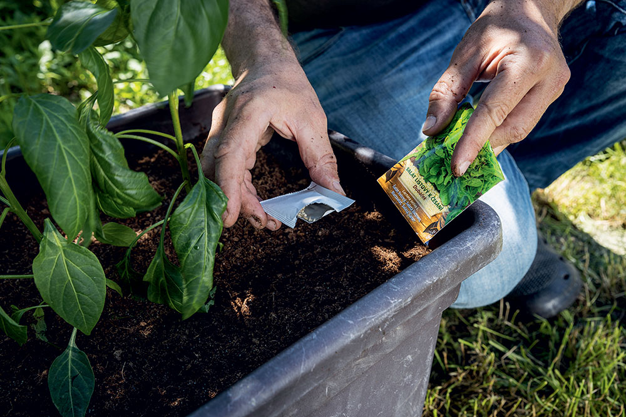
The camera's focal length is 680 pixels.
Question: How wide does the hand have to open to take the dark shoe? Round it.
Answer: 0.10 m

Question: Not the length, the width: how wide is the open seed packet located at 438,181? Round it.
Answer: 0.07 m

Question: How long does the torn foil packet located at 305,205 measure from end to end? Round it.
Answer: 0.09 m

Question: Give me the depth of the torn foil packet located at 305,205. Round it.
Answer: 0.65 m

Question: Who is nearer to the camera, the dark shoe or the open seed packet located at 438,181?
Answer: The open seed packet

